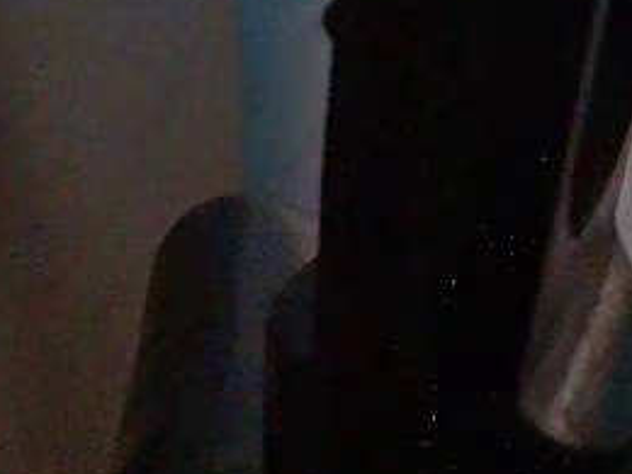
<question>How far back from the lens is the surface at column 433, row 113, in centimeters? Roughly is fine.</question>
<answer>7 centimeters or so.</answer>
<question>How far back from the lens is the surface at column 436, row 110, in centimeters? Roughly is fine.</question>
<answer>7 centimeters or so.</answer>
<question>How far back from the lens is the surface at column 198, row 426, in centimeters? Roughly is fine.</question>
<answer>7 centimeters or so.</answer>
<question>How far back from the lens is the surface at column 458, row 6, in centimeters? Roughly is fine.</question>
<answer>7 centimeters or so.</answer>
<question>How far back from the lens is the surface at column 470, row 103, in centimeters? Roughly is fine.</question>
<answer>7 centimeters or so.</answer>
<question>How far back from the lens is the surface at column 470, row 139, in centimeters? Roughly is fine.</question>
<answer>7 centimeters or so.</answer>
